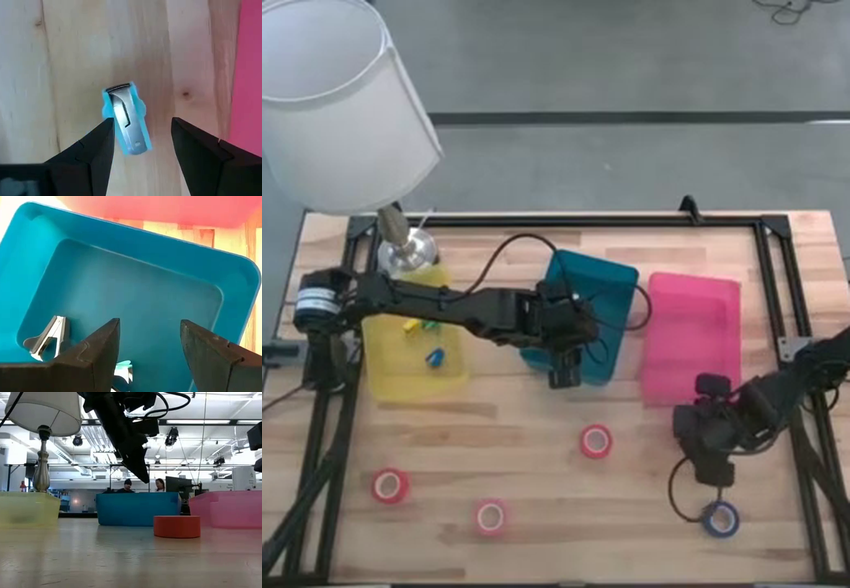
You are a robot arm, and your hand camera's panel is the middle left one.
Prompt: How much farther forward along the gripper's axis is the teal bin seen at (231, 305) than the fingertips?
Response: 2.4 in

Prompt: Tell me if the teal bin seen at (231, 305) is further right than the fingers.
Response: yep

